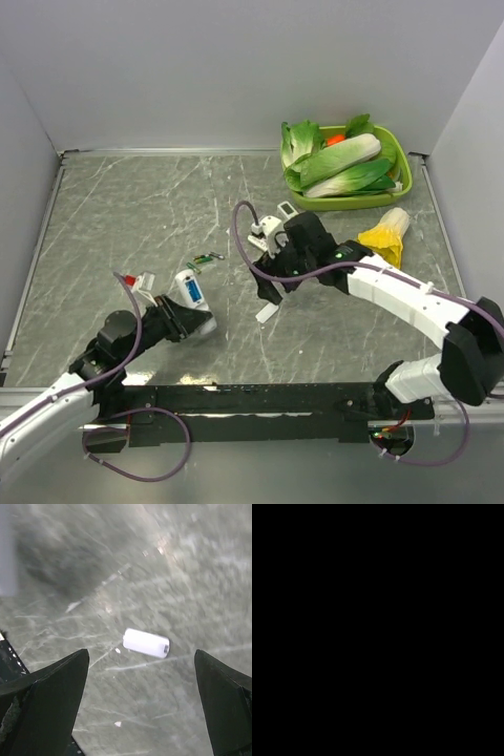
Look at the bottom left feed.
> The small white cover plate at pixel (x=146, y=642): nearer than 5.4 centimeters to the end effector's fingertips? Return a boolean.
False
